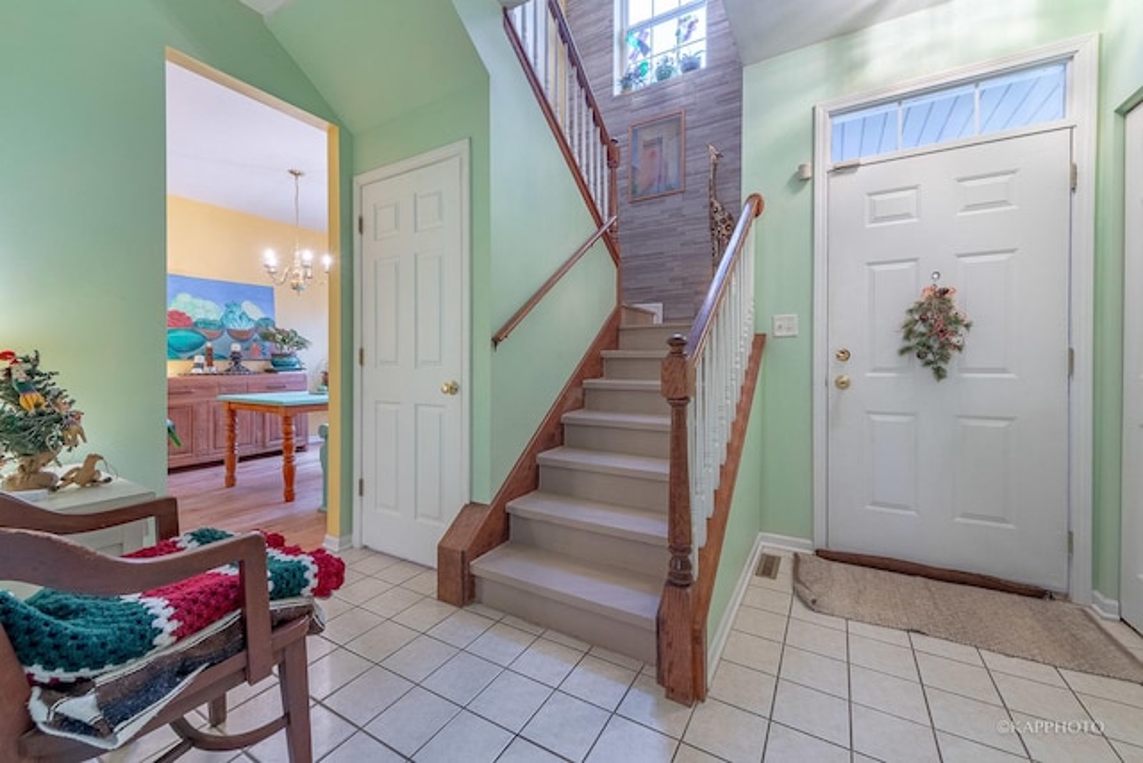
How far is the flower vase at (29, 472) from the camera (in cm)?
146.0
